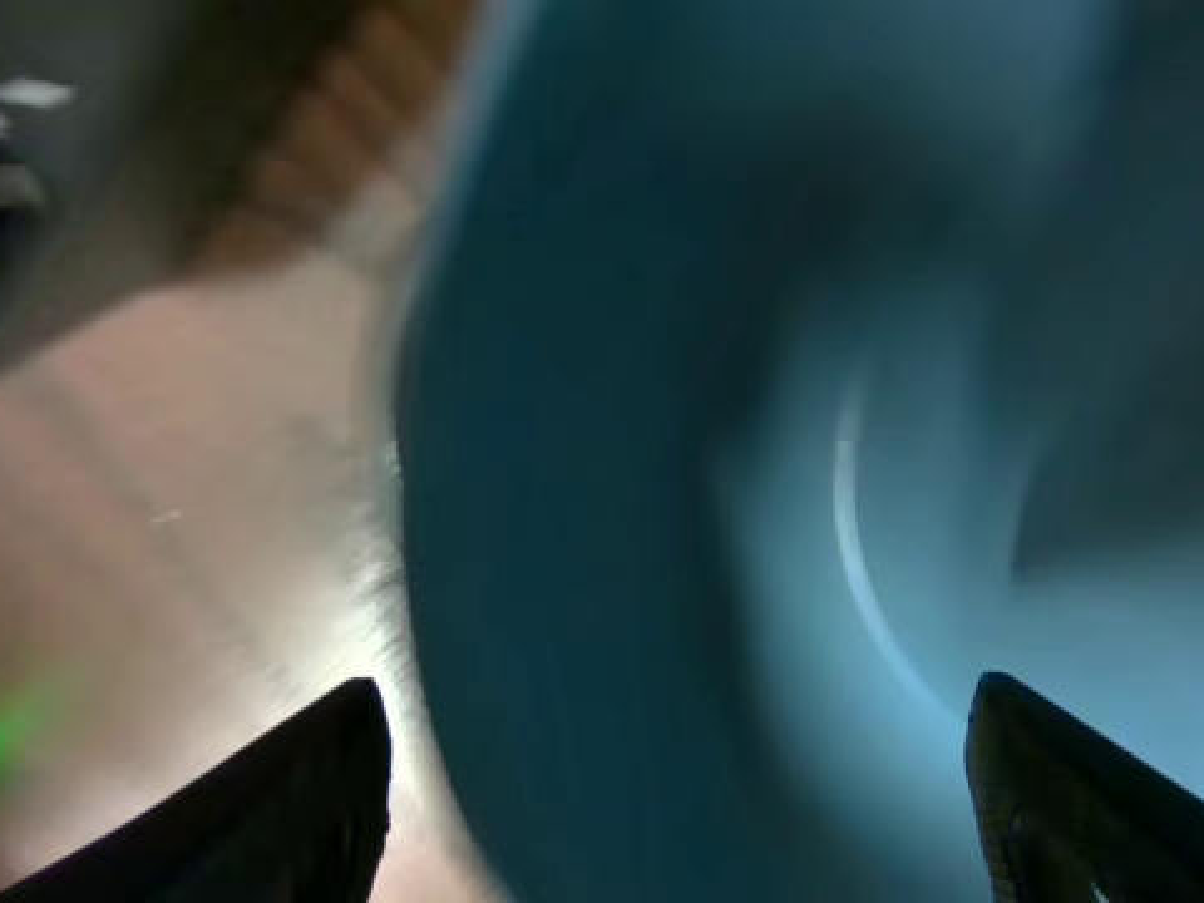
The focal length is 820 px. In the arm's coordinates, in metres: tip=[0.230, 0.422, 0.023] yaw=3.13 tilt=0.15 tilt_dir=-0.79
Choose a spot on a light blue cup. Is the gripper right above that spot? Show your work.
Light blue cup: at (936, 342)
Going straight down, the gripper lands at: (683, 598)
Gap right in the picture ~ 0.035 m
Gap up in the picture ~ 0.041 m
Picture right, in the arm's axes = (cos(yaw), sin(yaw)) = (cos(3.13), sin(3.13)) = (-1.000, 0.012)
Picture up, in the arm's axes = (-sin(yaw), cos(yaw)) = (-0.012, -1.000)
Move = gap right * picture right + gap up * picture up = 0.035 * (-1.000, 0.012) + 0.041 * (-0.012, -1.000) = (-0.035, -0.041) m
Target = tip + move = (0.230, 0.422) + (-0.035, -0.041) = (0.195, 0.381) m
Length of the move = sqrt((-0.035)**2 + (-0.041)**2) = 0.054 m
Lined up (within 0.02 m)? 0.054 >= 0.02, so no
